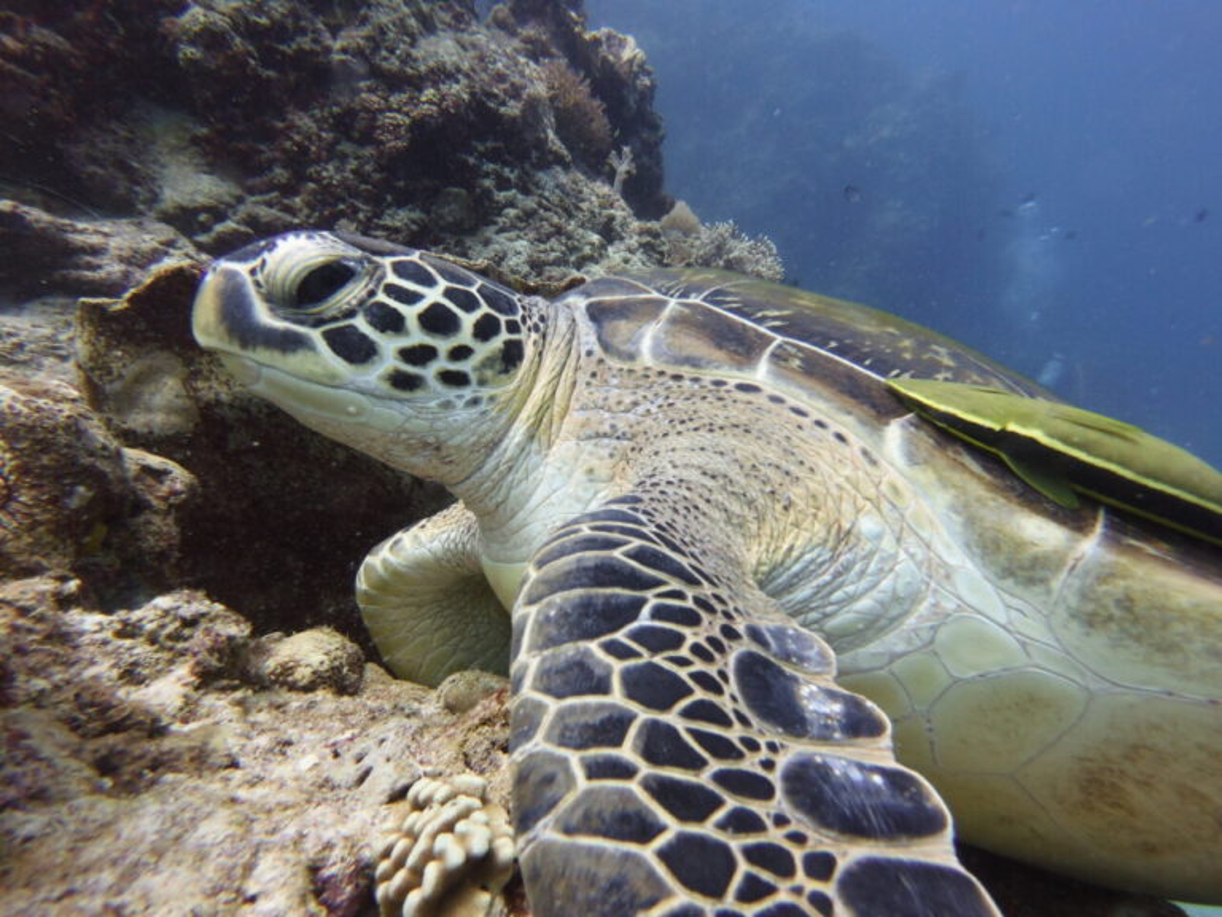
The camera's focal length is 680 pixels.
The straight-line distance between the branching coral near [718, 245] and point [969, 628] is 0.68 meters.
The depth of the branching coral near [718, 245] is 0.84 meters.
Between point [969, 628] and point [123, 365], the one lying at greater depth is point [123, 365].
The estimated distance from point [123, 365] to point [1200, 524] is 0.42 meters.
From where the picture was taken, point [1200, 524] is about 0.24 meters away.
The depth of point [503, 161] is 0.65 meters.
